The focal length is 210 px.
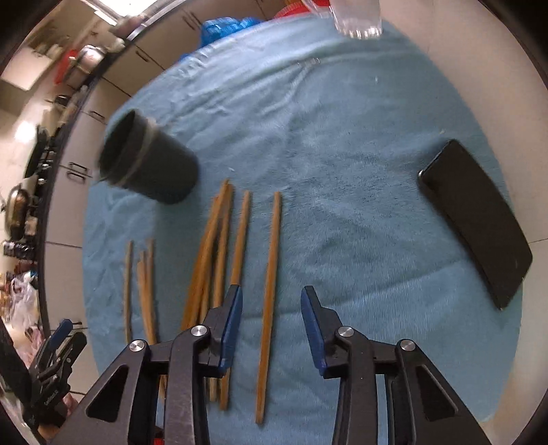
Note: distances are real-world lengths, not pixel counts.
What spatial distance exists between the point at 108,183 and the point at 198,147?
0.122m

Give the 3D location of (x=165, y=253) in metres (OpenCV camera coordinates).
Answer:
(-0.125, 0.021, 0.230)

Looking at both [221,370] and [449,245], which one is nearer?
[221,370]

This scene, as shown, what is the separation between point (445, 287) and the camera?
0.130 m

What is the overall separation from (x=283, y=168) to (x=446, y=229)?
0.166 metres

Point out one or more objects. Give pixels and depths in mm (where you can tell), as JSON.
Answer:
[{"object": "black phone", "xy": [476, 219]}, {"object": "cup", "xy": [154, 168], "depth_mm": 176}, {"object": "cloth", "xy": [343, 154], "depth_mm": 179}]

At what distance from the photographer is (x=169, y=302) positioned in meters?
0.219

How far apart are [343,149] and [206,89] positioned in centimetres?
24.2

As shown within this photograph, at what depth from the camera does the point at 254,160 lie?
0.686 feet

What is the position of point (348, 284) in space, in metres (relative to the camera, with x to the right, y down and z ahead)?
(0.064, 0.040, 0.162)

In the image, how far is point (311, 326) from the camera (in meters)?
0.089

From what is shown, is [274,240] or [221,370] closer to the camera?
[221,370]

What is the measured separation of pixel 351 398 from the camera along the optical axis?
1.74 inches

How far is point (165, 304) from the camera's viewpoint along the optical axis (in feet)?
0.723

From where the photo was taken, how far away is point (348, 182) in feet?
0.571

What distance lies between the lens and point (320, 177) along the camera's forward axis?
0.602 feet

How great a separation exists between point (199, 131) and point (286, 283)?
8.72 inches

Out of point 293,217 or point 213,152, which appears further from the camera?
point 213,152
